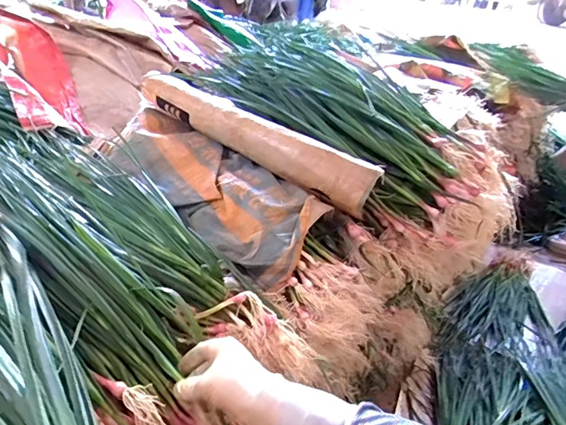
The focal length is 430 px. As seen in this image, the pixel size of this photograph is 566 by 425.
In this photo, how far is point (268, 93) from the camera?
0.791 m

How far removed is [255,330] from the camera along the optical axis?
537mm

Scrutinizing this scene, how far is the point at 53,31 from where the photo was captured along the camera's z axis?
3.696ft

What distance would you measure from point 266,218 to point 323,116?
0.241 metres

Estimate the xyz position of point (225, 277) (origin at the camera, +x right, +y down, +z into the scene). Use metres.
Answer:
(-0.075, 0.085, 0.561)

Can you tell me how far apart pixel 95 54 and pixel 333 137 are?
0.741 meters

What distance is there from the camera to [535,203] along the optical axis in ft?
6.142

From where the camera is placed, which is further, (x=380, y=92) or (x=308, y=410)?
(x=380, y=92)

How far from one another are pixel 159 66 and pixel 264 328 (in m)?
0.812

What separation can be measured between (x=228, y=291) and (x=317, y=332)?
0.437 ft

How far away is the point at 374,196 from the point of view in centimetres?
70.3

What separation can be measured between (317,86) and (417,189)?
25.8 cm

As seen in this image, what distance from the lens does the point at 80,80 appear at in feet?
3.421

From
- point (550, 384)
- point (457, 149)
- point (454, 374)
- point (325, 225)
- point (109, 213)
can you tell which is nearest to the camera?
point (109, 213)

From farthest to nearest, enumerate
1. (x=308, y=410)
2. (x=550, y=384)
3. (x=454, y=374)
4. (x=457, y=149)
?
(x=454, y=374) > (x=550, y=384) > (x=457, y=149) > (x=308, y=410)

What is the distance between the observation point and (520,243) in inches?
69.51

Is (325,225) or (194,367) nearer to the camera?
(194,367)

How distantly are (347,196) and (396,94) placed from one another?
31.5 cm

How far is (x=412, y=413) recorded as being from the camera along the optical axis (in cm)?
100.9

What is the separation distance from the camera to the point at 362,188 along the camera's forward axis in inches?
25.26

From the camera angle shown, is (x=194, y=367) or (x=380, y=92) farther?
(x=380, y=92)

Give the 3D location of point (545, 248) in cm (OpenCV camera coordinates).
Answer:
(108.6, 14.9, 180.4)

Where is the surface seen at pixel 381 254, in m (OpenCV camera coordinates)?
(0.153, 0.064, 0.667)
